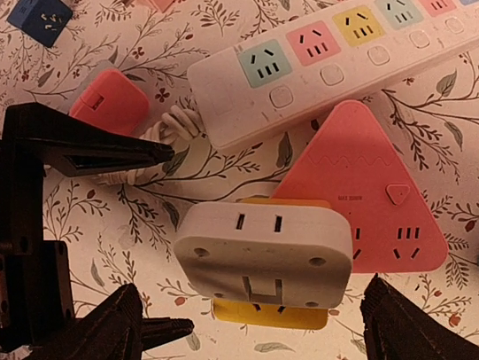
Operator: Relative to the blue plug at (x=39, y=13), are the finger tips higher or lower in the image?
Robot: lower
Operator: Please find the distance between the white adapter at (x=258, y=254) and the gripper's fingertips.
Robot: about 1.7 cm
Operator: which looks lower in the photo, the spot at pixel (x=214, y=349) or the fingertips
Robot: the spot at pixel (x=214, y=349)
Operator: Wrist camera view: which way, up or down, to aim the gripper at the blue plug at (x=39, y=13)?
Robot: up
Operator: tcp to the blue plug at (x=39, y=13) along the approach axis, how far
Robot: about 26.5 cm
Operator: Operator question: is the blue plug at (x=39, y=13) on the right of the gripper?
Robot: no
